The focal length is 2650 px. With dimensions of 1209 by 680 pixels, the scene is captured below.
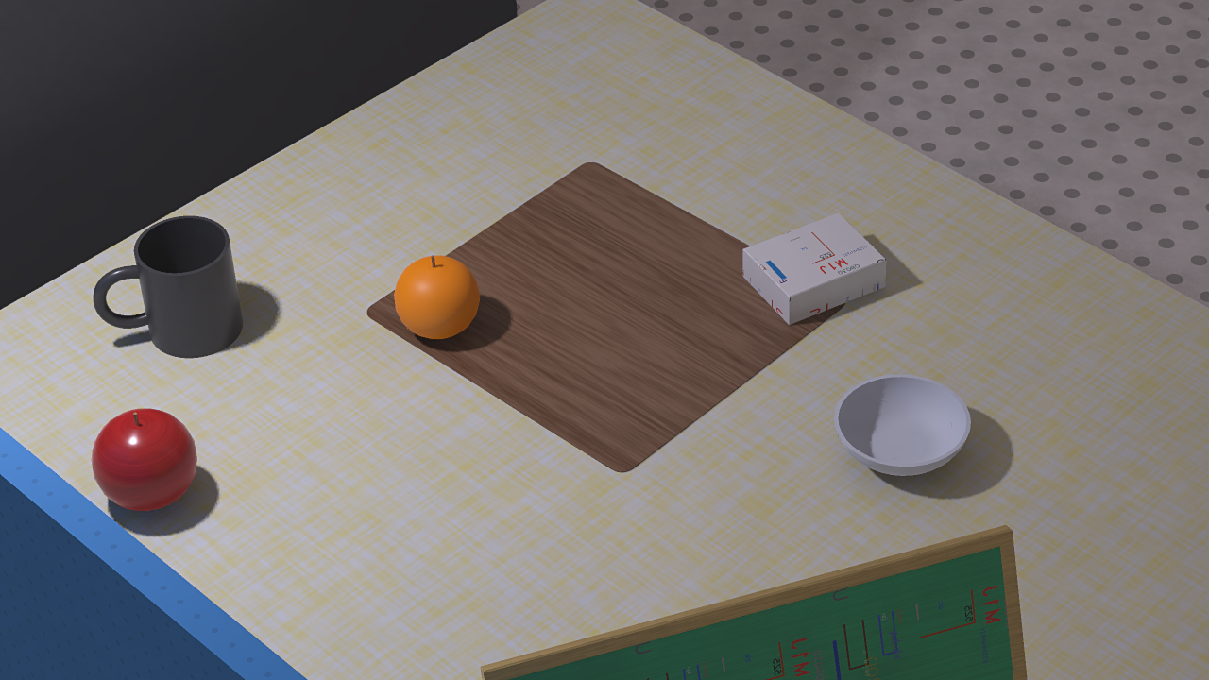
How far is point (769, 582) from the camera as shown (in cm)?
180.9

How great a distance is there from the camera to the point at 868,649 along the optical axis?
5.113 feet

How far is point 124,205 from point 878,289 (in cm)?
66.9

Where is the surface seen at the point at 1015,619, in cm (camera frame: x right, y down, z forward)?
(24.6, 16.7, 158.2)

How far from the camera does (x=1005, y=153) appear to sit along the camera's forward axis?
3.256 metres

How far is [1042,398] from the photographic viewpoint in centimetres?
193.9

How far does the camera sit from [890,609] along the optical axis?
155.4 cm

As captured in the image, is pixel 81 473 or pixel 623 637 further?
pixel 81 473

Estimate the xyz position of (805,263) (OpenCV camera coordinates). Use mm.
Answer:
(153, -59, 2019)

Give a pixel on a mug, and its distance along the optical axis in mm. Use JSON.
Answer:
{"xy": [180, 287], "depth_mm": 1960}

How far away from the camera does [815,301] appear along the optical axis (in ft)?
6.585

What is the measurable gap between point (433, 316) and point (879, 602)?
0.540m

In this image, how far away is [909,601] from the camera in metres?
1.556

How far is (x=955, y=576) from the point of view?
61.42 inches

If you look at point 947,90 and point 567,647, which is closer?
point 567,647

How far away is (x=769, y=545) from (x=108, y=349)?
21.33 inches

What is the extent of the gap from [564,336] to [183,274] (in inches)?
11.37

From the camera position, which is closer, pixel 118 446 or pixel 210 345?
pixel 118 446
